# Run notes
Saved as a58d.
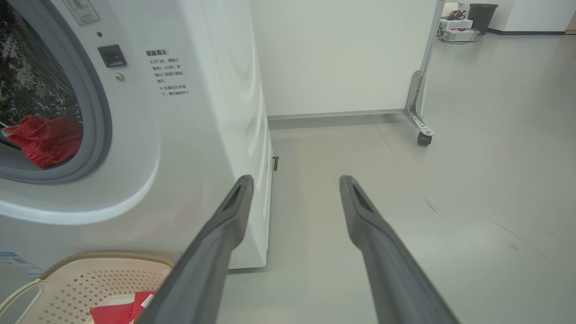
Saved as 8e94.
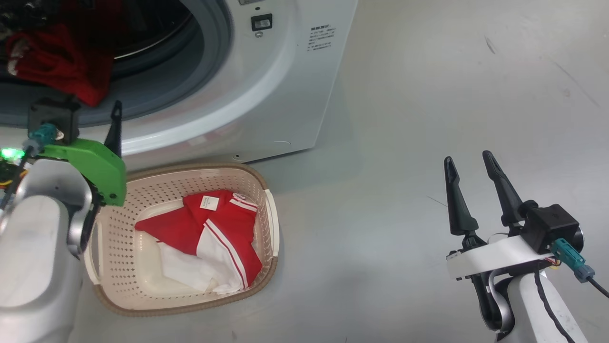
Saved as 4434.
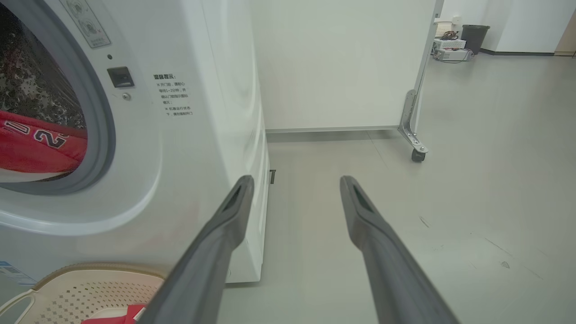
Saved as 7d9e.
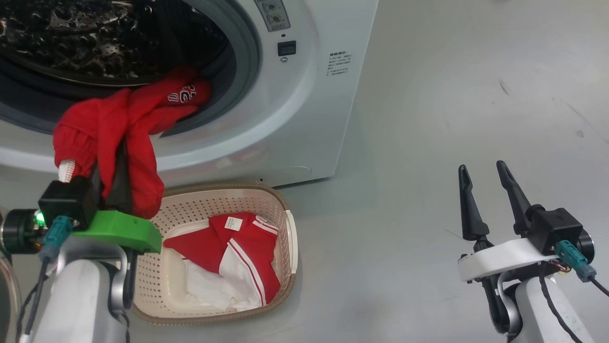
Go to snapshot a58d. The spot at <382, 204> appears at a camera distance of 62.2 cm.
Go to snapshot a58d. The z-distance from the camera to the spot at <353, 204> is 8.8 cm.
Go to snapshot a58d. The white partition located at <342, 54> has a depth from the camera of 79.5 cm.
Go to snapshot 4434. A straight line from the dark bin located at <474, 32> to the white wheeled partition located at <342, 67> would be 254.8 cm long.
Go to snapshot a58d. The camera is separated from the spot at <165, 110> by 24.0 cm.
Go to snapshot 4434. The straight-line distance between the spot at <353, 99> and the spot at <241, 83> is 60.9 cm.
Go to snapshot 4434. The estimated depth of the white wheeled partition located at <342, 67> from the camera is 81.7 cm.
